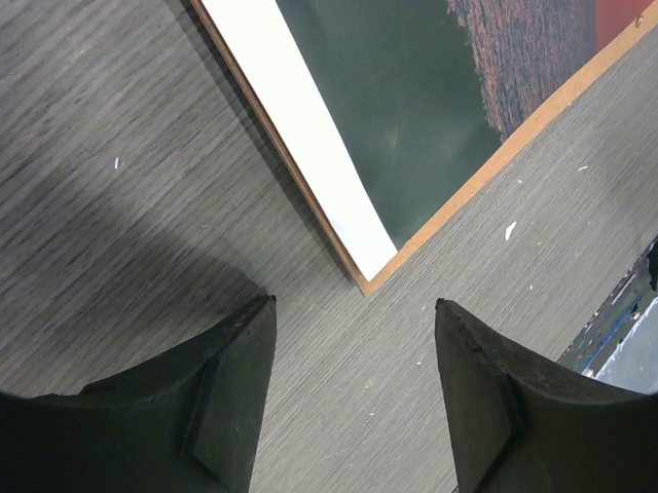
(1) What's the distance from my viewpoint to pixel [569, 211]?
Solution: approx. 0.254 metres
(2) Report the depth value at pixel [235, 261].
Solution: approx. 0.138 metres
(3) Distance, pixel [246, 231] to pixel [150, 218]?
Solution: approx. 0.028 metres
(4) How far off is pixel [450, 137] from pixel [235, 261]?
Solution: approx. 0.089 metres
